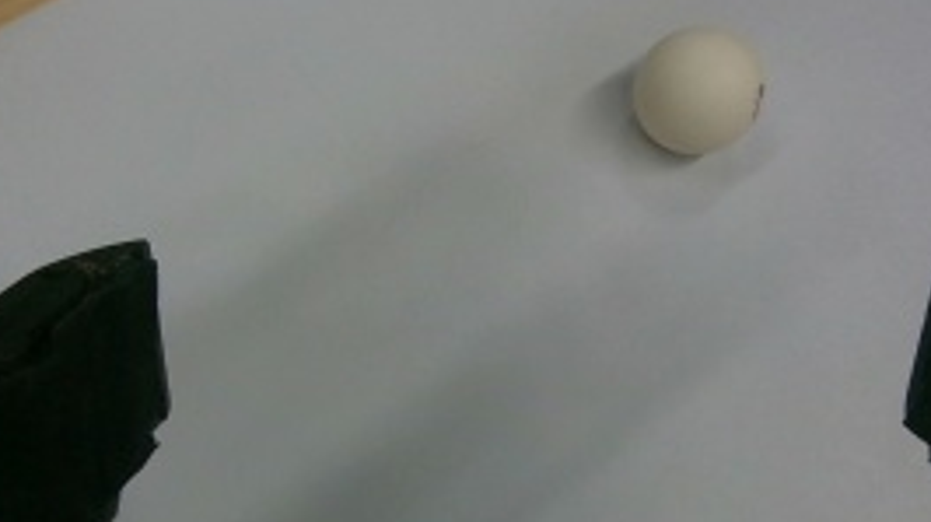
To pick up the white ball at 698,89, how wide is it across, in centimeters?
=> 4.0
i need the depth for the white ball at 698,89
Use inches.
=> 8.9
